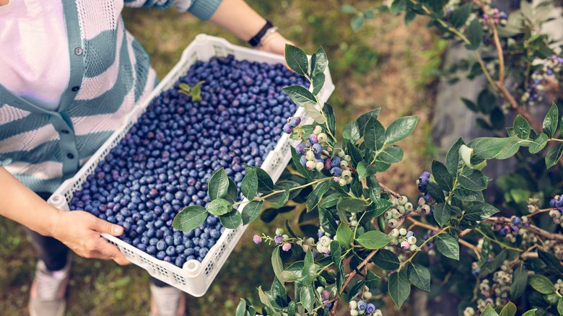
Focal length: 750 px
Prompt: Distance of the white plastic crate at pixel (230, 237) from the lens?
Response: It's about 125.9 cm away.

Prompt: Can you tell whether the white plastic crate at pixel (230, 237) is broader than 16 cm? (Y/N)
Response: Y

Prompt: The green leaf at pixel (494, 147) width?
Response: 2.8 cm

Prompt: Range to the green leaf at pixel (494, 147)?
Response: It's 98.2 cm away.

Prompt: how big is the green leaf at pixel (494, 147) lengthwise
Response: Best guess, 6.7 cm.

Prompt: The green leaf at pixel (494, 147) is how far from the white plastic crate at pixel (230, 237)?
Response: Around 48.1 cm, point to point.

